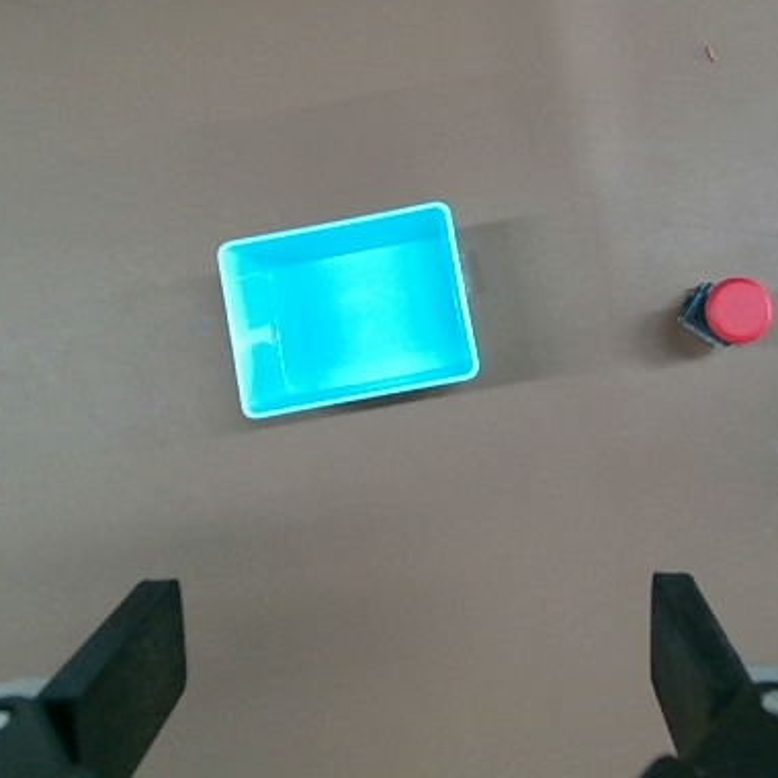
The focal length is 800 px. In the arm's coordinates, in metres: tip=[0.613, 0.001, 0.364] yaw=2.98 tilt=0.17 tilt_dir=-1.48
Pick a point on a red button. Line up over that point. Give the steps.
Red button: pixel (740, 308)
Where the gripper would land: (482, 429)
Offset right in the picture ≈ 0.154 m
Offset up in the picture ≈ 0.074 m
Picture right, in the arm's axes = (cos(yaw), sin(yaw)) = (cos(2.98), sin(2.98)) = (-0.987, 0.161)
Picture up, in the arm's axes = (-sin(yaw), cos(yaw)) = (-0.161, -0.987)
Move = offset right × picture right + offset up × picture up = 0.154 × (-0.987, 0.161) + 0.074 × (-0.161, -0.987) = (-0.164, -0.048) m
Goal = tip + move = (0.613, 0.001) + (-0.164, -0.048) = (0.449, -0.047) m
Length of the move = √((-0.164)² + (-0.048)²) = 0.171 m
Lined up already (within 0.02 m)? 0.171 ≥ 0.02, so no
